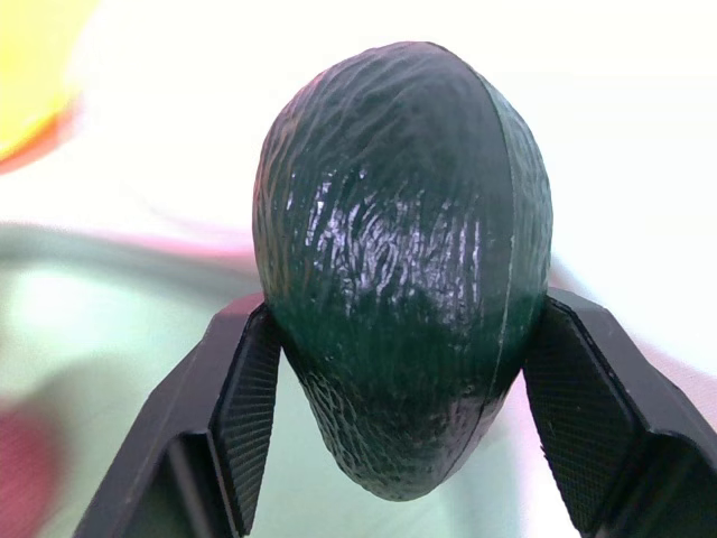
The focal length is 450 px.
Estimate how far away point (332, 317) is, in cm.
6.9
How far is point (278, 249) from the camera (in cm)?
7.5
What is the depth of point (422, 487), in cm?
8.8
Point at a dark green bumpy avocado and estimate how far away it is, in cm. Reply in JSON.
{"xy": [404, 212], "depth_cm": 6.4}
